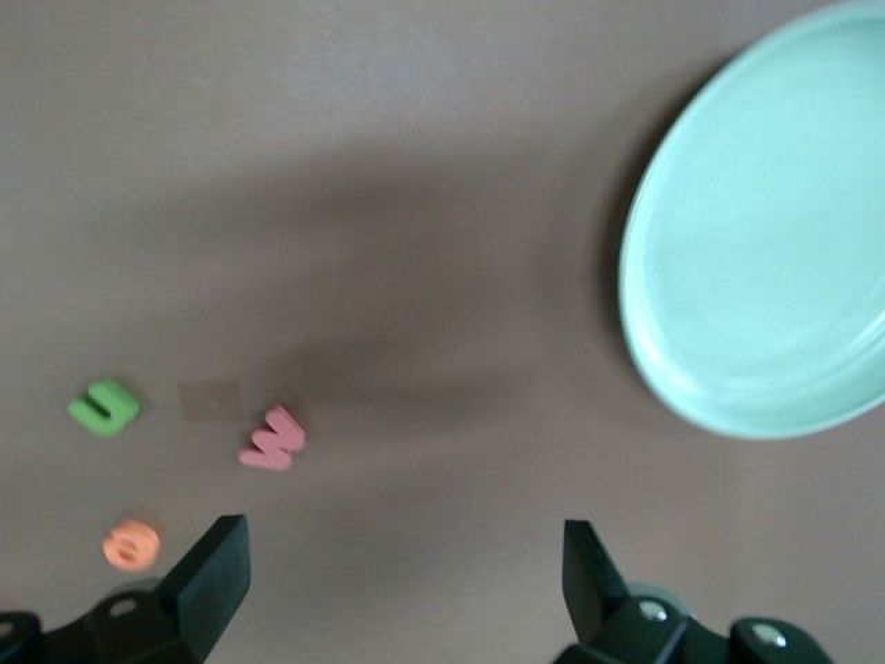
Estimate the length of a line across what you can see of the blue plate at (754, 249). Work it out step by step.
True span ≈ 18.5 cm
Edge pixels: (752, 47), (752, 437)
Span in pixels = 437 - 47 = 390 px
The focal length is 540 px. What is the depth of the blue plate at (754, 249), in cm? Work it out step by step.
Depth = focal length · true span / span in pixels = 540 · 18.5 / 390 = 25.6 cm
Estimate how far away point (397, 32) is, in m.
0.218
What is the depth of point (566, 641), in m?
0.357
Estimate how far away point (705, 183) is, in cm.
24.9
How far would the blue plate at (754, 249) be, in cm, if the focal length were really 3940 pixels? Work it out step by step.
Depth = focal length · true span / span in pixels = 3940 · 18.5 / 390 = 186.9 cm
